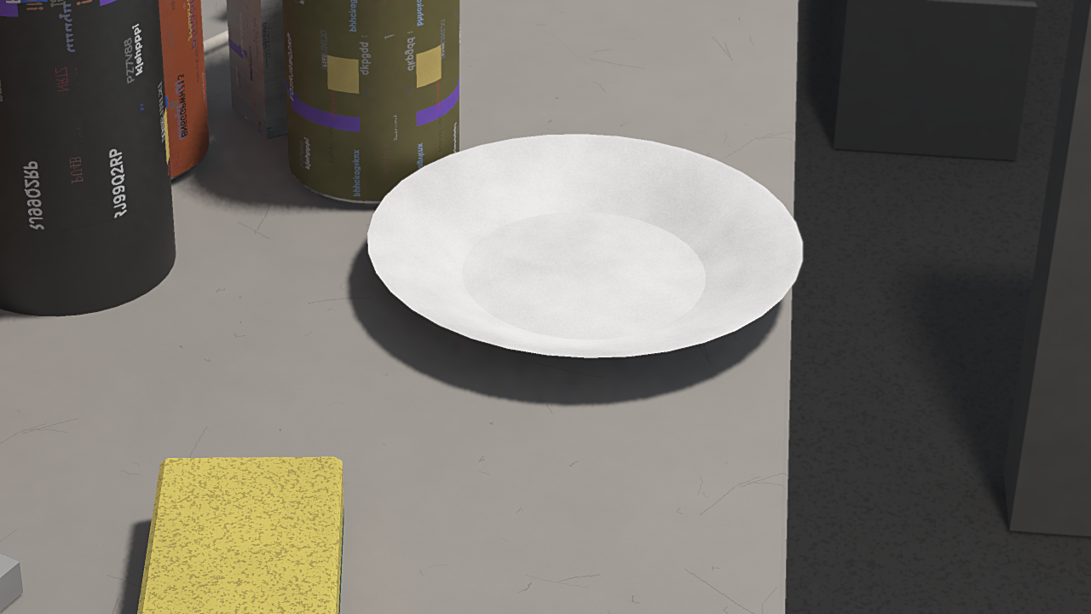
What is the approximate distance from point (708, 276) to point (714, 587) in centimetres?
19.3

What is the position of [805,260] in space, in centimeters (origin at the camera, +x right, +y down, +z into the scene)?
(30.1, -5.4, 283.2)

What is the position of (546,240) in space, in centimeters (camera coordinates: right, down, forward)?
(0.1, -2.8, 101.2)

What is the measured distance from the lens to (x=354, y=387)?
36.43 inches

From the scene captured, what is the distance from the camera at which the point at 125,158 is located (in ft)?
3.087

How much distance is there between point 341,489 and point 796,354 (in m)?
1.866

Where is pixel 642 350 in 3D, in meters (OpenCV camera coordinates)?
(0.036, 0.016, 0.913)

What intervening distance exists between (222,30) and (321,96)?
18.5 centimetres

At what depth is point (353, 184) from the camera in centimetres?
103.1

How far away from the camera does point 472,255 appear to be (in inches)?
39.40

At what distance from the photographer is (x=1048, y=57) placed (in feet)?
10.801

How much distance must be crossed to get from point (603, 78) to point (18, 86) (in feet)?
1.072

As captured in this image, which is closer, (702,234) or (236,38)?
(702,234)

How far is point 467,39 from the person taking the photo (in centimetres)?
117.8

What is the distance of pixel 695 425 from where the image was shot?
35.78 inches

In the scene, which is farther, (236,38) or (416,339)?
(236,38)

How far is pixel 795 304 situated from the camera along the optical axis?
2.750 metres

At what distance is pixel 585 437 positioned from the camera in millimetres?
901

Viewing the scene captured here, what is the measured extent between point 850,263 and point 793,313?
0.134 metres

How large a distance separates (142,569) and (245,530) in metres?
0.047
